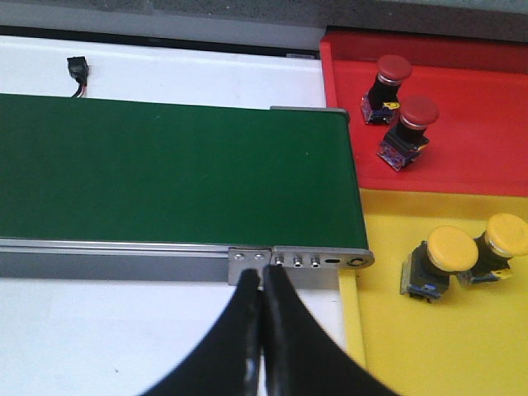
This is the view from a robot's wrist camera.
### Taking x to grow rightward, would the offset dx = x_centre - x_object for the yellow button at column 451, row 249 be positive or negative?
(A) positive
(B) negative
B

### Where would you grab the yellow tray at column 460, row 344, its right or left side, to pull it out toward the nearest side edge of the image?
(A) left
(B) right
B

